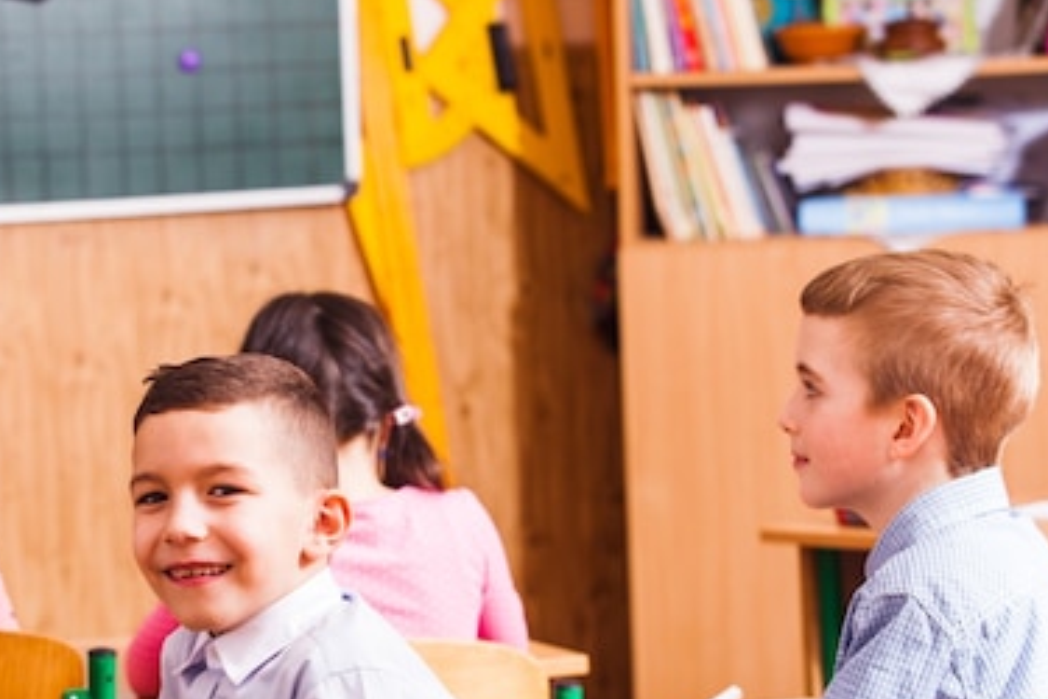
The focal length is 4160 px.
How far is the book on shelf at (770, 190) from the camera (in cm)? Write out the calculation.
Opposite edges: (754, 147), (788, 234)
Physical span ≈ 18.5 cm
Apparent span = √((788 − 754)² + (234 − 147)²) = 93 px
Distance from the camera = focal length × physical span / apparent span = 4160 × 18.5 / 93 = 827.5 cm
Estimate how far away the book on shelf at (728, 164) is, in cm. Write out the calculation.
Opposite edges: (697, 105), (755, 238)
Physical span ≈ 28.4 cm
Apparent span = √((755 − 697)² + (238 − 105)²) = 145 px
Distance from the camera = focal length × physical span / apparent span = 4160 × 28.4 / 145 = 814.8 cm
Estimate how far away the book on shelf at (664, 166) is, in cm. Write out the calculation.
Opposite edges: (644, 91), (683, 241)
Physical span ≈ 30.0 cm
Apparent span = √((683 − 644)² + (241 − 91)²) = 155 px
Distance from the camera = focal length × physical span / apparent span = 4160 × 30.0 / 155 = 805.2 cm
